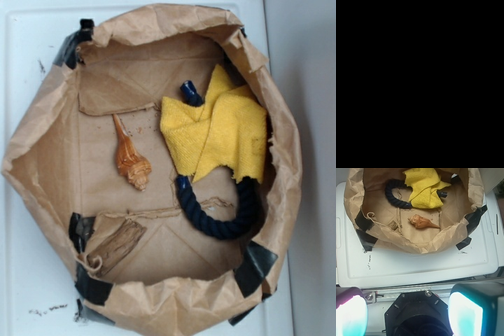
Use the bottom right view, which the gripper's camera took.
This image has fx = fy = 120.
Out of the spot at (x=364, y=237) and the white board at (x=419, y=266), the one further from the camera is the white board at (x=419, y=266).
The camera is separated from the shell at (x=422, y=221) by 269 millimeters.
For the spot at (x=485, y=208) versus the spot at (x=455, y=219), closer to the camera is the spot at (x=485, y=208).
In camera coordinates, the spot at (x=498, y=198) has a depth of 333 millimeters.
